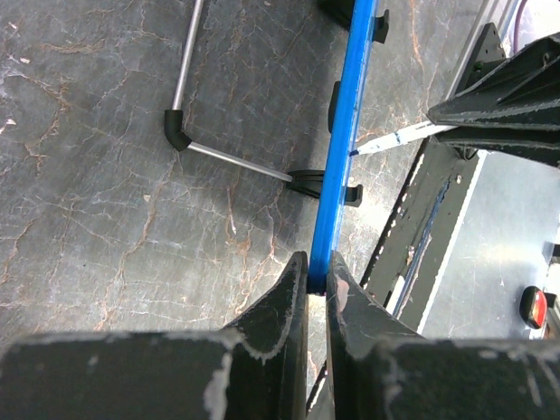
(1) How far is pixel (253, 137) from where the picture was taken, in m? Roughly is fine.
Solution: Maybe 0.29 meters.
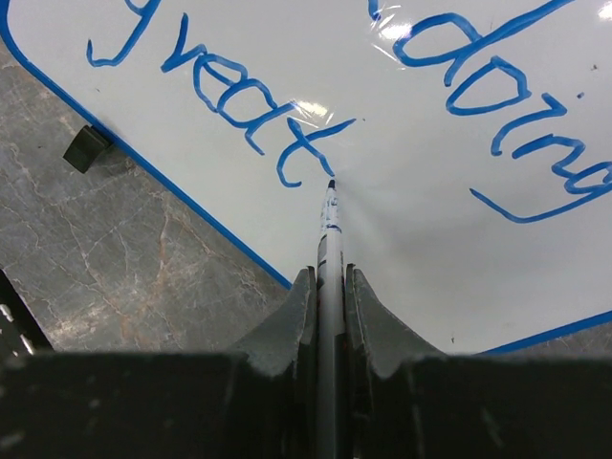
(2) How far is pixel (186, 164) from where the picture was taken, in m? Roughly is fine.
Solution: Maybe 0.22 meters.
